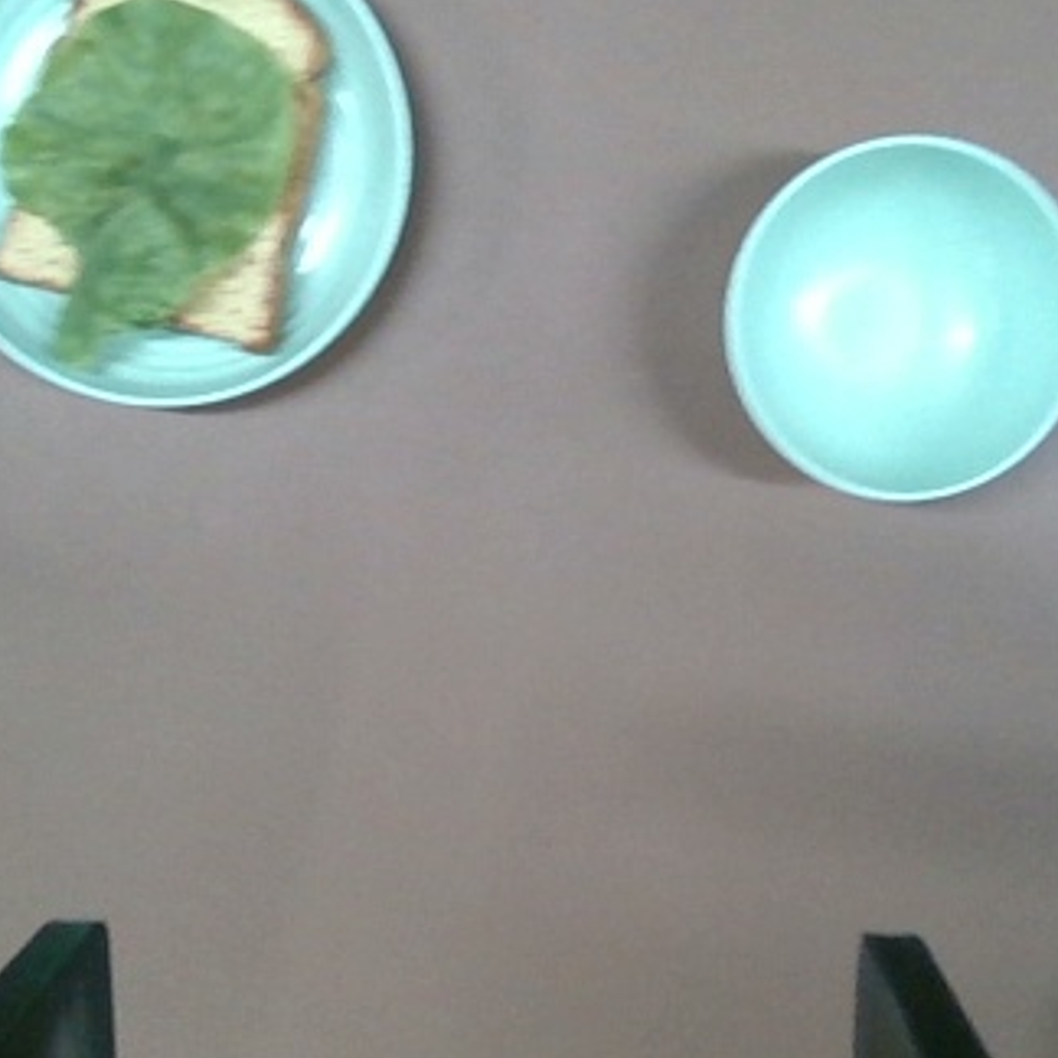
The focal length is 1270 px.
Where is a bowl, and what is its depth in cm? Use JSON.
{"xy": [906, 315], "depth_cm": 51.1}
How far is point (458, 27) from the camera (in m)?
0.511
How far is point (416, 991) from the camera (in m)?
0.555
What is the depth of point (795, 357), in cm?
51.0
